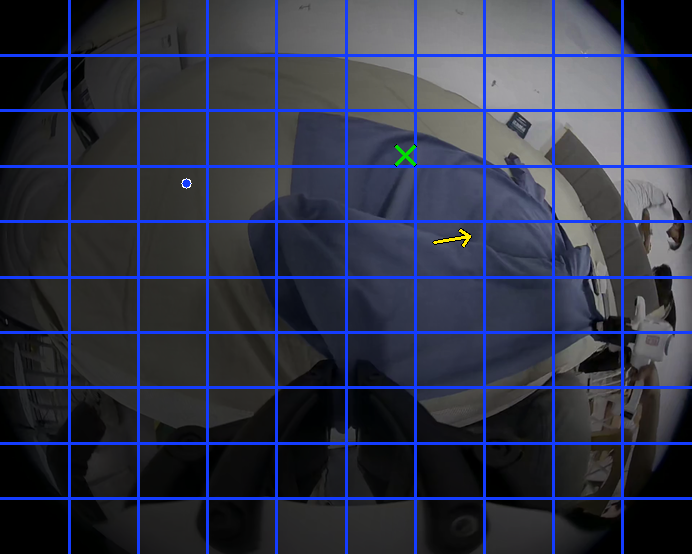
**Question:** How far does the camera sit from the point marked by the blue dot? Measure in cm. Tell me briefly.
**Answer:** It's about 15.8 centimeters away.

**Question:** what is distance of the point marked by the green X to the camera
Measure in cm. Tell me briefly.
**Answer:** Maybe 22.2 centimeters.

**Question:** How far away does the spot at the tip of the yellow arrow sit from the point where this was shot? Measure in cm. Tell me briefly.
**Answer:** That's 21.1 centimeters.

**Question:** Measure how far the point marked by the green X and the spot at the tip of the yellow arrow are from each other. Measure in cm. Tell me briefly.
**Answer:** Estimated: 12.8 centimeters.

